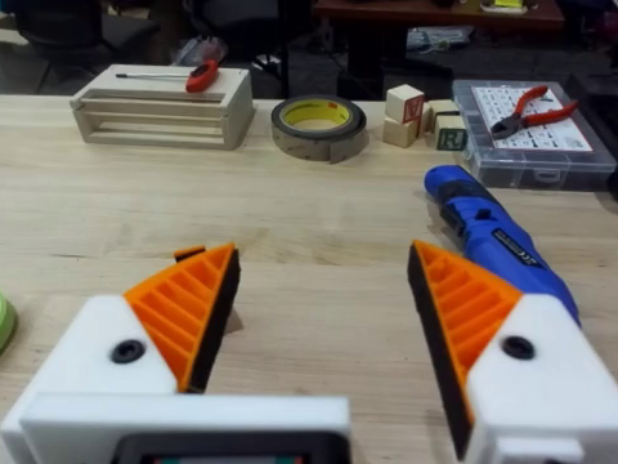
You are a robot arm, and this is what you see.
In the real scene, the blue screwdriver @ 492,232 and the spot at pixel 299,52 are separated by 304.1 centimeters, point to point.
Along the camera's viewing axis, the spot at pixel 32,50 is 273.4 centimeters out.
Straight-line distance, the spot at pixel 90,155 to the spot at pixel 238,163: 17.3 centimeters.
The depth of the blue screwdriver @ 492,232 is 36.8 centimeters.
Between the spot at pixel 586,424 and the spot at pixel 90,155, the one that comes first in depth is the spot at pixel 586,424.
The spot at pixel 480,257 and the spot at pixel 586,424 are 27.4 centimeters apart.
The spot at pixel 299,52 appears at a camera distance of 314.9 centimeters.
Measured from the camera, the farther of the spot at pixel 480,257 and the spot at pixel 238,163 is the spot at pixel 238,163.
